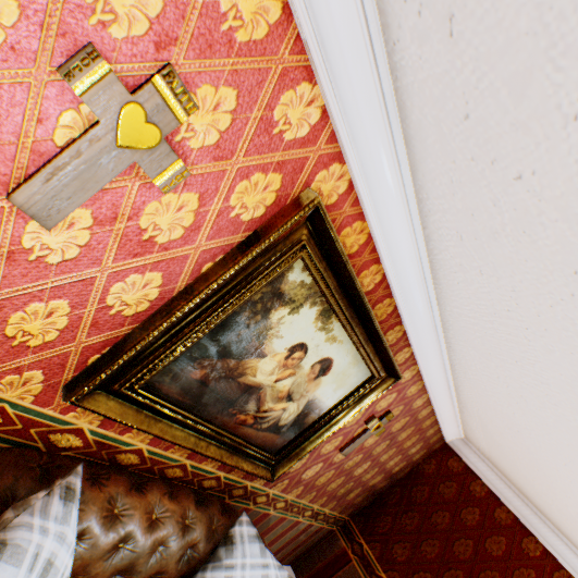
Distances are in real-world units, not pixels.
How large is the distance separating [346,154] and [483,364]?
1.80m

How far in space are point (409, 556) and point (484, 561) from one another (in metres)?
0.85

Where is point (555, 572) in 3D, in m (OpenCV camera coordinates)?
(2.91, 3.10, 3.82)

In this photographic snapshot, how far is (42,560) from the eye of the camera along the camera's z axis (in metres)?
1.14

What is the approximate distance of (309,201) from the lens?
149cm

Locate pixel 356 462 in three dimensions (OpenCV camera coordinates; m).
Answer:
(0.73, 1.89, 3.76)

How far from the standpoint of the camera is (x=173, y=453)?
2.12m

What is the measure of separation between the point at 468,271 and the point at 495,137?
0.81m

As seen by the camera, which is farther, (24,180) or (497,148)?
(497,148)

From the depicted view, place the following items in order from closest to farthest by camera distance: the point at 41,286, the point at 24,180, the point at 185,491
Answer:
the point at 24,180 → the point at 41,286 → the point at 185,491

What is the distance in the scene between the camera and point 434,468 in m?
4.82

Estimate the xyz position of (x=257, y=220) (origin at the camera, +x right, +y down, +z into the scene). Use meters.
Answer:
(-0.14, -0.29, 1.52)

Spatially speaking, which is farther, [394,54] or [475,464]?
[475,464]

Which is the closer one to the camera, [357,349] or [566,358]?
[566,358]

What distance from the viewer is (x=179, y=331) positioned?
158 cm

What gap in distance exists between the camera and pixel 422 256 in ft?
6.69

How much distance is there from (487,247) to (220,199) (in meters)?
1.14

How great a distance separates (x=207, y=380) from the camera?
1.87 m

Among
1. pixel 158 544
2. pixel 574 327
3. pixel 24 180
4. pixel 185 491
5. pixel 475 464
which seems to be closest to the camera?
pixel 24 180

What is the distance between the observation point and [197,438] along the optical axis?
2061mm

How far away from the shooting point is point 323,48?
1233mm

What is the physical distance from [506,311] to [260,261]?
1219mm

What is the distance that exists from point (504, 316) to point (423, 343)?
3.54 ft
